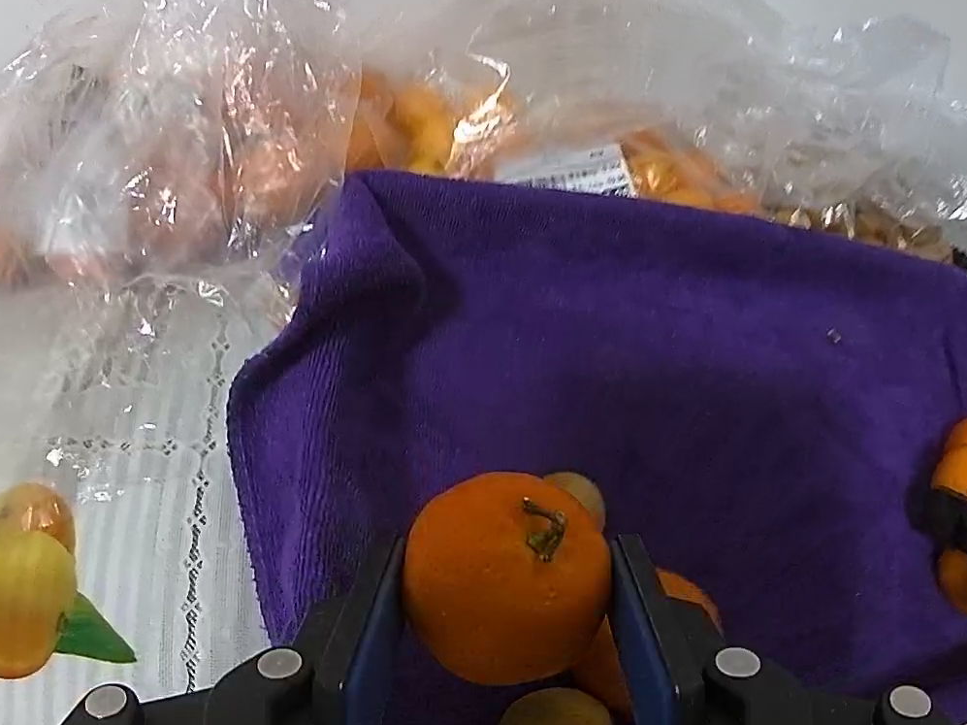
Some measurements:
- I'm about to grab the orange @ (507, 576). How wide is it?
A: 13 millimeters
B: 26 millimeters
C: 18 millimeters
D: 38 millimeters
- D: 38 millimeters
- How far apart are the purple towel @ (760, 392) and the orange @ (507, 576) in real space, point to point?
A: 443 millimeters
B: 315 millimeters
C: 225 millimeters
D: 160 millimeters
- D: 160 millimeters
